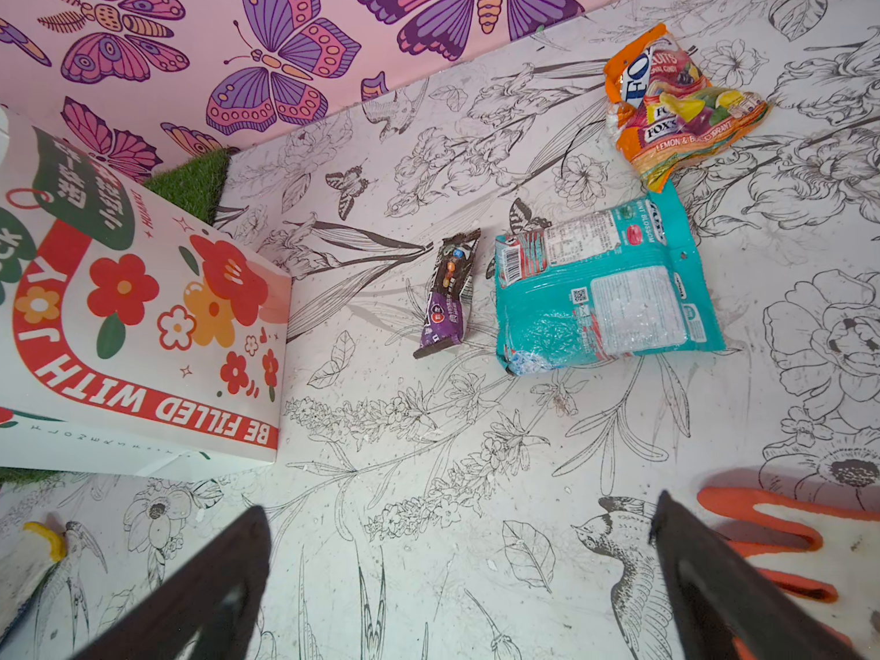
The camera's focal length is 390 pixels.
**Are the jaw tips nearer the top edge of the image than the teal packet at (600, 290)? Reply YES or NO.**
NO.

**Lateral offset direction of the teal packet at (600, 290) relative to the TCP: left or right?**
From what I can see, right.

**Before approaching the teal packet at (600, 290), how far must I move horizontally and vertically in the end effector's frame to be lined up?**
The alignment correction needed for the teal packet at (600, 290) in the gripper's frame is 10.8 cm to the right and 3.9 cm down.

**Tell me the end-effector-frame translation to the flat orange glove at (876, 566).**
It's 21.7 cm to the right, 11.7 cm down and 6.6 cm forward.

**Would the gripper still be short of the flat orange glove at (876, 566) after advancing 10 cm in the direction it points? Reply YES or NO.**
NO.

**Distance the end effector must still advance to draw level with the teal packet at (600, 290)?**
Roughly 21.9 cm.

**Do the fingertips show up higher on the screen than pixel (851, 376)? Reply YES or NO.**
NO.

